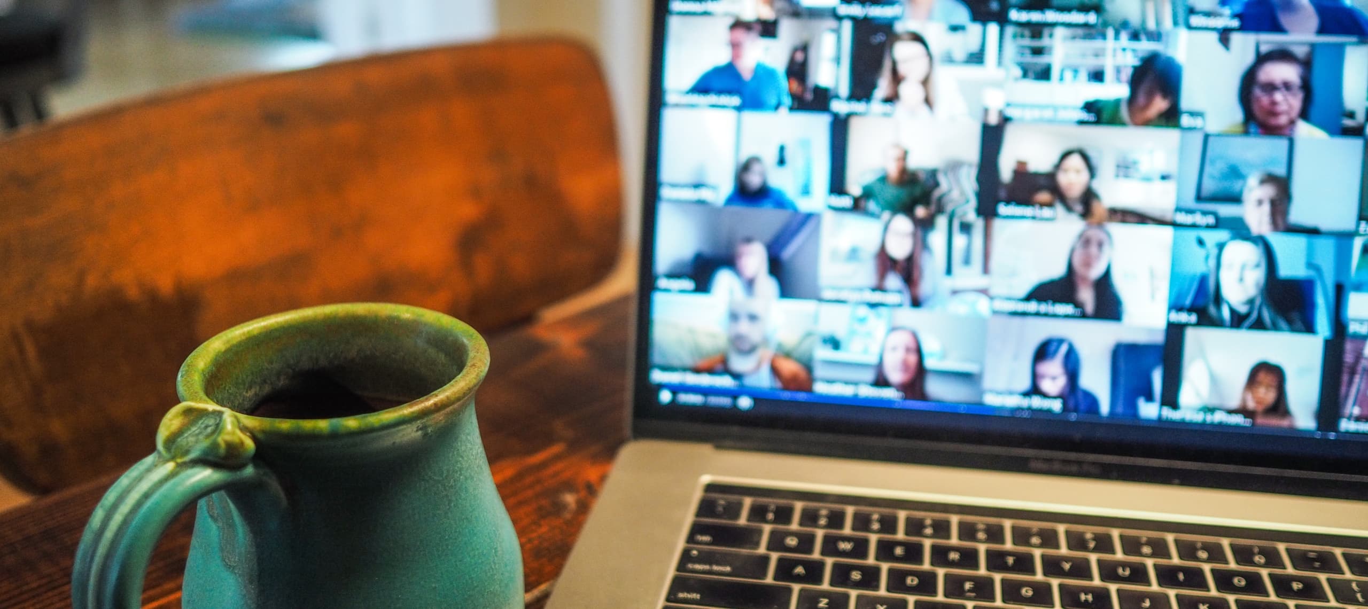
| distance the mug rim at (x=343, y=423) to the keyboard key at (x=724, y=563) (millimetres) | 162 |
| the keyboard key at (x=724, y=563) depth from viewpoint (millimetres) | 456 |
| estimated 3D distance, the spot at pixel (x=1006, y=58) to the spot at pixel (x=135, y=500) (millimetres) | 336 |
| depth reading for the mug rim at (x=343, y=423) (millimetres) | 343 |
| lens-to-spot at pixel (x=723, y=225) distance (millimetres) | 519 |
